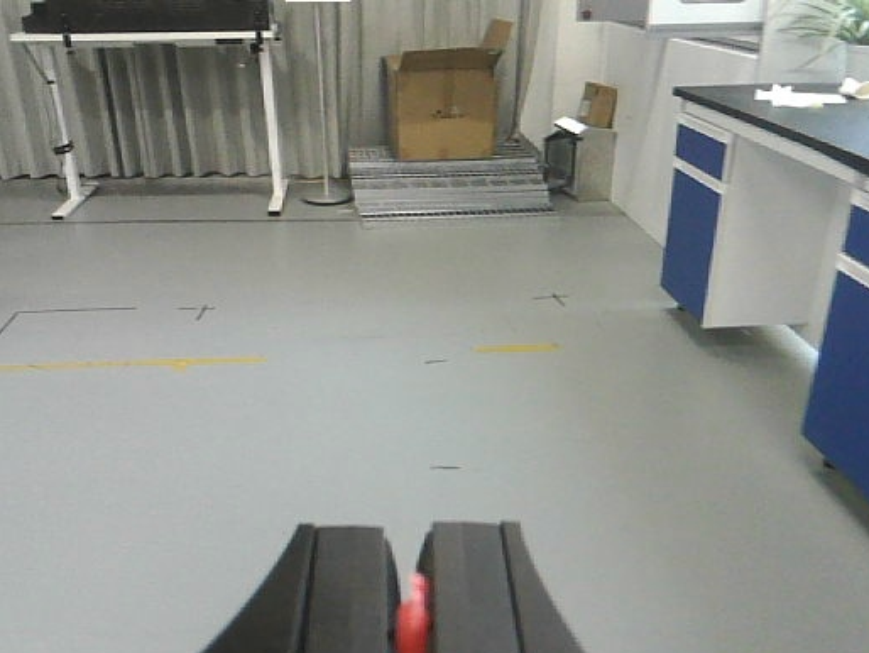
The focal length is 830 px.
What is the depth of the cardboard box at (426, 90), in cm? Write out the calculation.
Actual size ≈ 52.5 cm
Endpoints: (388, 92), (497, 89)
Size in the image = √((497 − 388)² + (92 − 89)²) = 109 px
Distance from the camera = focal length × actual size ÷ size in the image = 830 × 52.5 ÷ 109 = 399.8 cm
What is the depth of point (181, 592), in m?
1.618
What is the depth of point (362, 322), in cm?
284.5
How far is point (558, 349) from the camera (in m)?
2.634
